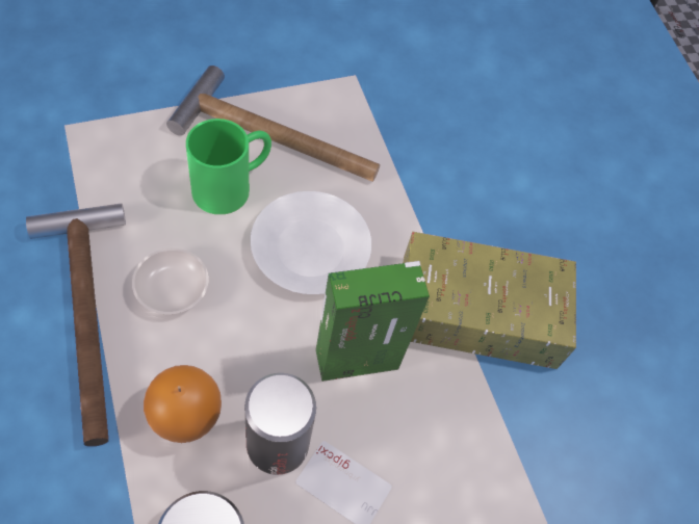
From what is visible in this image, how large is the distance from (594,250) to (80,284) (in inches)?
24.49

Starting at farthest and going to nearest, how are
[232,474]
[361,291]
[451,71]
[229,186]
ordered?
1. [451,71]
2. [229,186]
3. [232,474]
4. [361,291]

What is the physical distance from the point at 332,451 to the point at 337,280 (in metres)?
0.21

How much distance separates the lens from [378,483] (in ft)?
2.59

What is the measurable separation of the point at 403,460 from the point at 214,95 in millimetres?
547

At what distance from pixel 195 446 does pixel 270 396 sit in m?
0.14

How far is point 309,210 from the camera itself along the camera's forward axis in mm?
941

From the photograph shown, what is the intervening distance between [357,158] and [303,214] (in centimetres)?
10.4

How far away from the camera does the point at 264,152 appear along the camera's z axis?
93.8 centimetres

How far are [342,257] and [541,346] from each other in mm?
252

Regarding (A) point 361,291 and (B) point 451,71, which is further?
(B) point 451,71

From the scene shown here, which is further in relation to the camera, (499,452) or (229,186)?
(229,186)

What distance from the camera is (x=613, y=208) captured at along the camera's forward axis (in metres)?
1.00

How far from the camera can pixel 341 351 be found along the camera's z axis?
0.78 metres

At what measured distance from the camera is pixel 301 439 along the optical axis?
0.70 m

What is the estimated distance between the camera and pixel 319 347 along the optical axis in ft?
2.69

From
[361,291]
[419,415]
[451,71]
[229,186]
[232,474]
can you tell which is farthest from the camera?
[451,71]

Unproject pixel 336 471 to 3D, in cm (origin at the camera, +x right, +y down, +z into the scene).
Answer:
(-1.4, 21.8, 79.0)

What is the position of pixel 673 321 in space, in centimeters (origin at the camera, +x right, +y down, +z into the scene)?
(38.8, 7.2, 92.7)

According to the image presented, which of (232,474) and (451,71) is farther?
(451,71)

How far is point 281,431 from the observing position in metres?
0.68

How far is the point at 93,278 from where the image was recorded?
85.7cm

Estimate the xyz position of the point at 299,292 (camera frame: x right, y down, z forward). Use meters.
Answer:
(-0.058, 0.035, 0.870)
